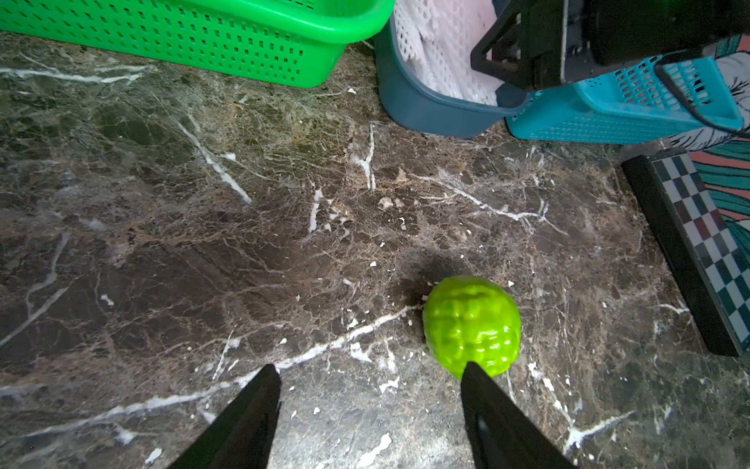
tip-to-blue basket @ (621,108) offset (centimetres) = 24.5 to the right, 7.0 up, 21.3 forward
the glossy green custard apple lateral side vs the fingertips = right
the glossy green custard apple forward distance from tips along the approach axis (centimetres) = 7.9
